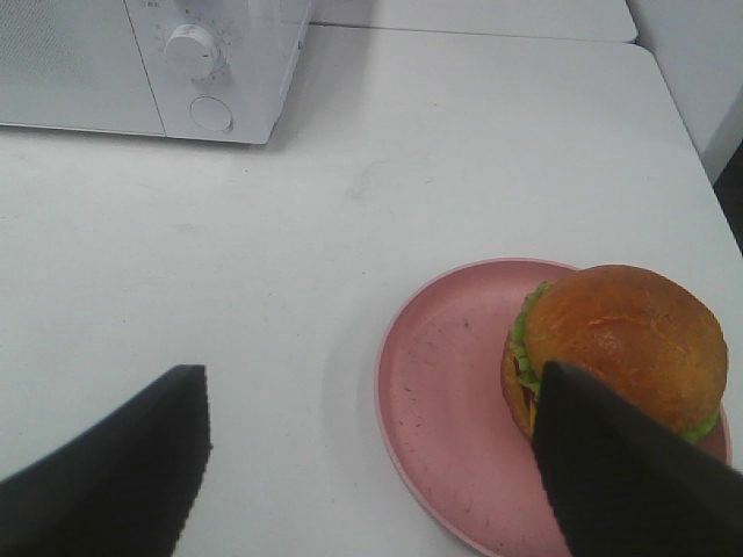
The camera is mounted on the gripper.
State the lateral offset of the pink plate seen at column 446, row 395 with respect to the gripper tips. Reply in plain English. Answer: It's 54 millimetres right.
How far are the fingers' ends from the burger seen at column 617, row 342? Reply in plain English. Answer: Around 223 millimetres to the burger seen at column 617, row 342.
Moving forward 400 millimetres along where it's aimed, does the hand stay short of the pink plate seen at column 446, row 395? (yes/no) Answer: no
